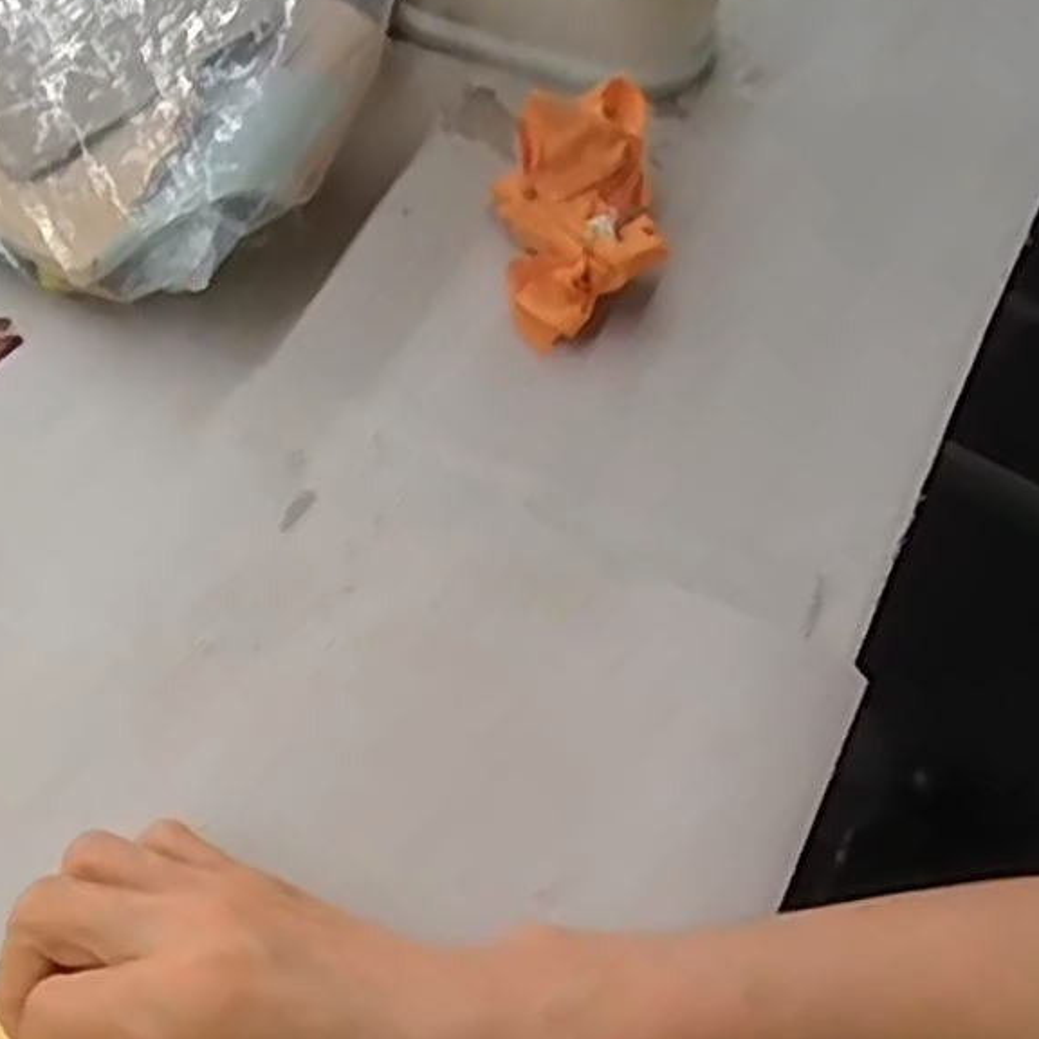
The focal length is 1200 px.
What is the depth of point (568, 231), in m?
0.448
